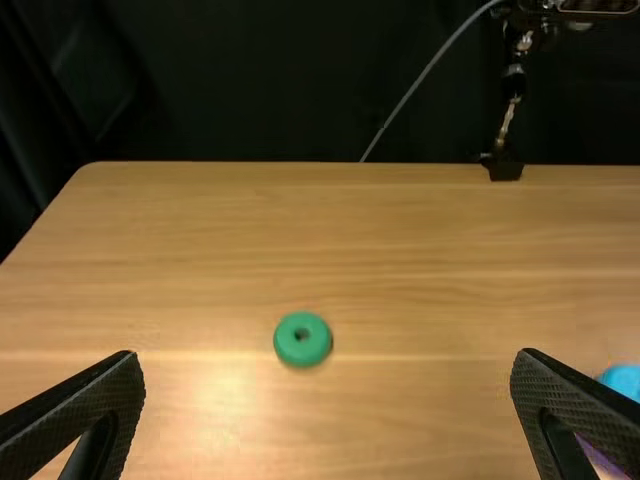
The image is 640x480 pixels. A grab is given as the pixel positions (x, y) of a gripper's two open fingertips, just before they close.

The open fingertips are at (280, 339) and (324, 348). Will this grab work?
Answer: No

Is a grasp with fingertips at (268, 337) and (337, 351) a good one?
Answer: Yes

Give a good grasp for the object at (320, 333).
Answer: [[264, 345], [340, 339]]

